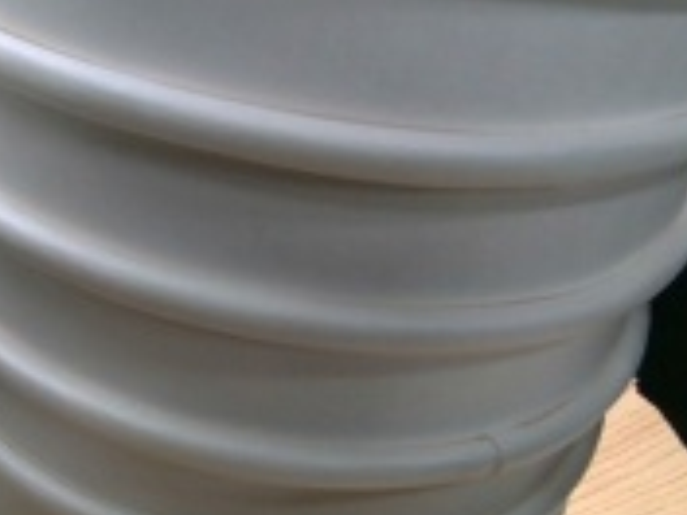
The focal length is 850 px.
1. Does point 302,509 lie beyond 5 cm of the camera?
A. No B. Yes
B
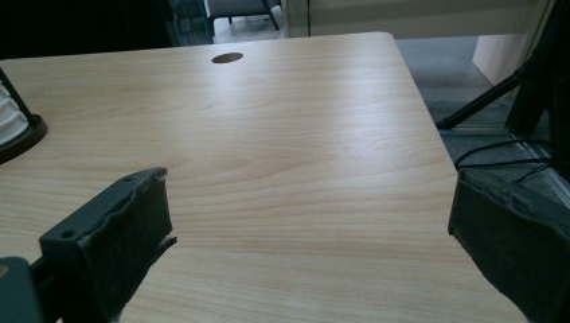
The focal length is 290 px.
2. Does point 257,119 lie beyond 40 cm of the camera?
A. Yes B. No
B
